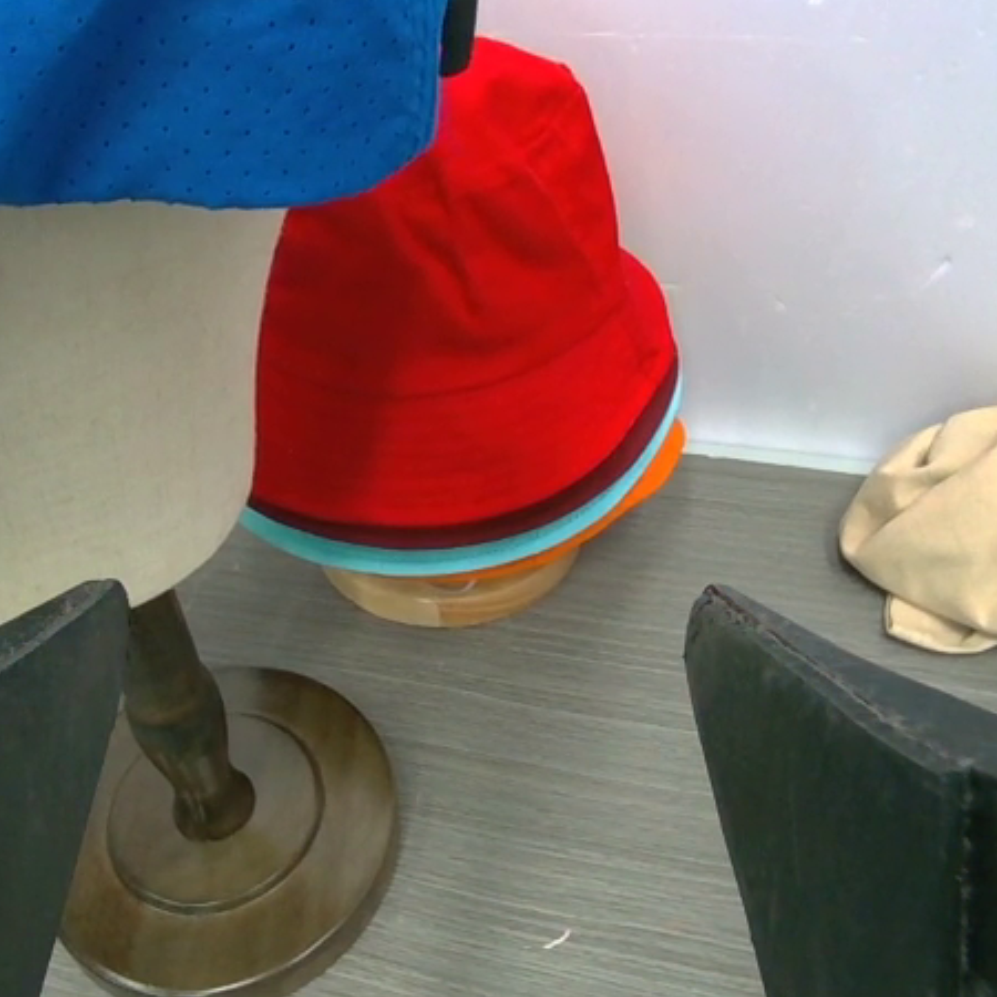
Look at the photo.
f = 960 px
Is the red bucket hat located at x=455, y=322 right of the gripper or left of it? Format: JSON
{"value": "right"}
Is the orange bucket hat located at x=632, y=488 left or right of the gripper, and by how much? (in metres) Format: JSON Positive means left.
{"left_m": -0.105}
Is it the cream head form located at x=1, y=410 or the teal bucket hat located at x=444, y=554 that's closer to the gripper fingers? Format: JSON
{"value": "cream head form"}
What's the approach distance from the fingertips to the red bucket hat located at x=455, y=322? (in metres) Format: JSON
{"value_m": 0.198}
